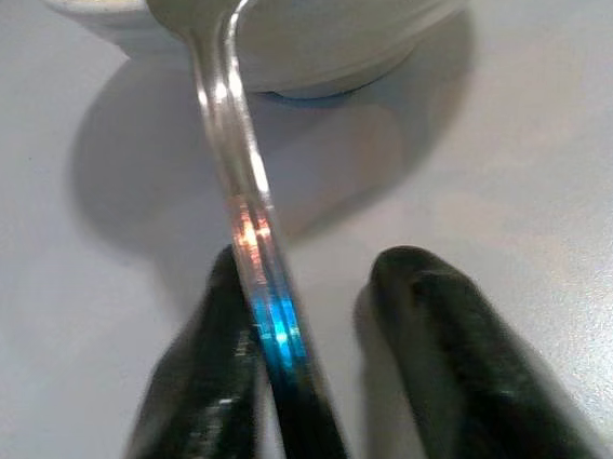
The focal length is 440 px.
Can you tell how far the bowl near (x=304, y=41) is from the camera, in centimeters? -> 9.3 cm
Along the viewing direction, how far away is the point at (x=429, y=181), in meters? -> 0.118 m
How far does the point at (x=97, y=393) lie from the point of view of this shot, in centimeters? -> 11.0 cm
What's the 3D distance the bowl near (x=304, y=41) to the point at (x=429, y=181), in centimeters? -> 5.0 cm
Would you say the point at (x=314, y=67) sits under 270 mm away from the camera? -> Yes
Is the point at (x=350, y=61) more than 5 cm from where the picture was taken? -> Yes
